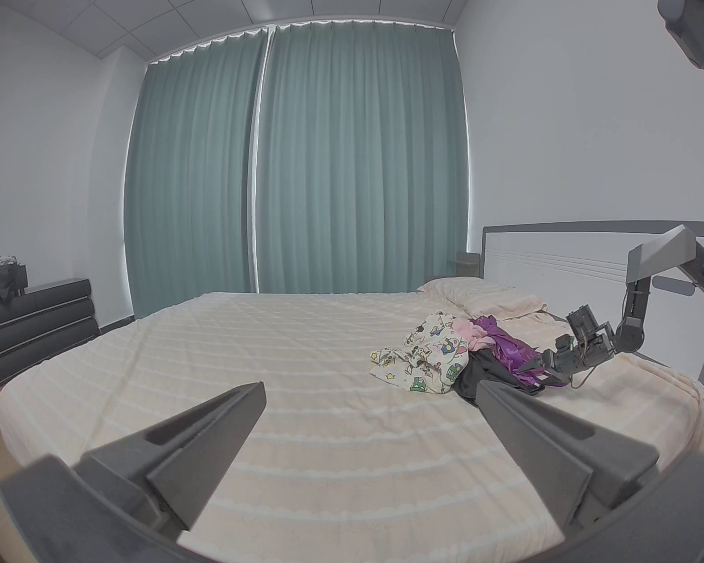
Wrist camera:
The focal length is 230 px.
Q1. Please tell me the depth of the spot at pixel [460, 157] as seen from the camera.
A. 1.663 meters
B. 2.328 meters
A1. A. 1.663 meters

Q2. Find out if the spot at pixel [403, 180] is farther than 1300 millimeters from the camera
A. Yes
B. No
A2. A. Yes

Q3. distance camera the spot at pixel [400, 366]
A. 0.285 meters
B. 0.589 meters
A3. B. 0.589 meters

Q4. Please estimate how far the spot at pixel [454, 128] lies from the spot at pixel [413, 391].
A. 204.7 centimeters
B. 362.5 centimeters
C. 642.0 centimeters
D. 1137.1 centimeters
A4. A. 204.7 centimeters

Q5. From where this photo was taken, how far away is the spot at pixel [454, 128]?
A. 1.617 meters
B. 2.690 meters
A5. A. 1.617 meters

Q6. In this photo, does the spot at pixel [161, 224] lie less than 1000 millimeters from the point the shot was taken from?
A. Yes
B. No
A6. B. No

